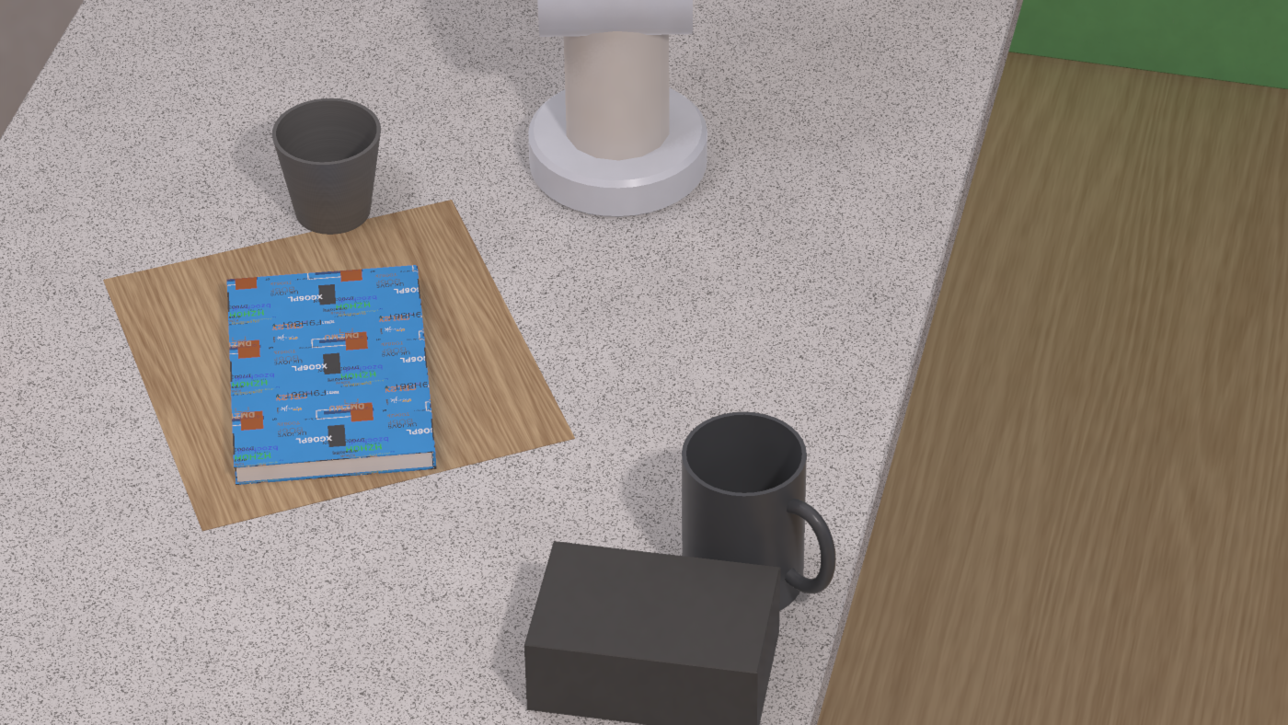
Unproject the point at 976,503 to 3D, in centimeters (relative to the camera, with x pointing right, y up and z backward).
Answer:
(34.9, -14.8, -396.7)

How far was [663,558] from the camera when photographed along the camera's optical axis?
2.472 meters

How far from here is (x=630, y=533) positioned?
101.55 inches

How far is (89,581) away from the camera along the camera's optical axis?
8.361 ft

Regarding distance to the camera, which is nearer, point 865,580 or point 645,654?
point 645,654

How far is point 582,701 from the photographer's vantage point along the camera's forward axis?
8.003 feet

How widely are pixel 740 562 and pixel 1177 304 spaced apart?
5.961ft

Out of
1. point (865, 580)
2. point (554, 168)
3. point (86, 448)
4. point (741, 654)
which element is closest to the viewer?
point (741, 654)

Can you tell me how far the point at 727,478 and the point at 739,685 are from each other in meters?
0.184

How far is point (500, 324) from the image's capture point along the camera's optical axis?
9.004 ft

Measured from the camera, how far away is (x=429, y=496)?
2.609m

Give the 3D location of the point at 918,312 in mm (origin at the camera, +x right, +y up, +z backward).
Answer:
(200, 36, -2751)

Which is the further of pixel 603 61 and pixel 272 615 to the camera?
pixel 603 61

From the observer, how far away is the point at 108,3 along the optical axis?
3.051 metres

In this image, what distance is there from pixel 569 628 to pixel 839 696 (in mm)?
1366

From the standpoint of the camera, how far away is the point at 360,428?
2636mm

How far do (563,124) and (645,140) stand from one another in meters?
0.074

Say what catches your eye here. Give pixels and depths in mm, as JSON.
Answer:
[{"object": "cup", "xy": [328, 162], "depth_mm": 2767}, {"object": "box", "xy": [651, 638], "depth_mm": 2418}]
